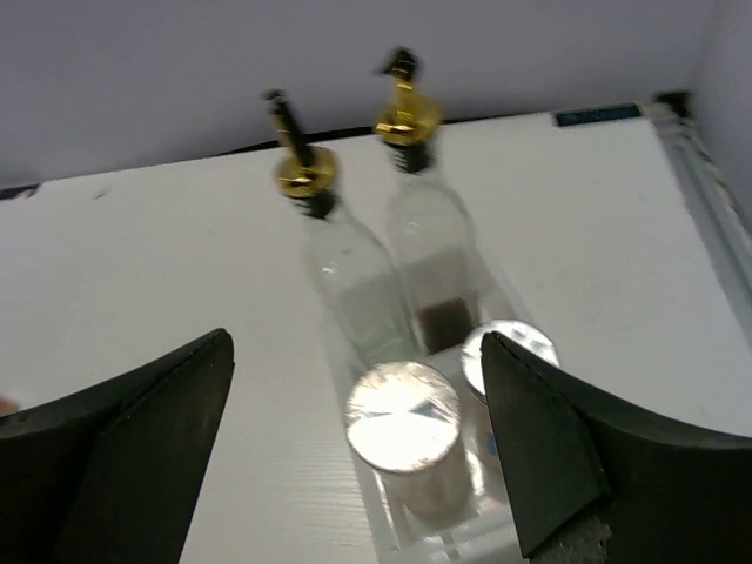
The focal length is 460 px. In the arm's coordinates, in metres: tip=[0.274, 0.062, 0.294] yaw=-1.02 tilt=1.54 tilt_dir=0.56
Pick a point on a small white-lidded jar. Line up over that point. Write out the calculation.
Small white-lidded jar: at (403, 405)
Spot straight below the gripper: (418, 458)
Offset right in the picture: about -0.008 m
Offset up in the picture: about 0.032 m
Picture right, in the arm's axes = (cos(yaw), sin(yaw)) = (cos(-1.02), sin(-1.02)) = (0.523, -0.852)
Picture up, in the arm's axes = (-sin(yaw), cos(yaw)) = (0.852, 0.523)
Move = offset right * picture right + offset up * picture up = -0.008 * (0.523, -0.852) + 0.032 * (0.852, 0.523) = (0.023, 0.024) m
Goal = tip + move = (0.274, 0.062) + (0.023, 0.024) = (0.297, 0.086) m
Distance to move = sqrt(0.023^2 + 0.024^2) = 0.033 m
Lined up to begin with (within 0.02 m)? 0.033 >= 0.02, so no
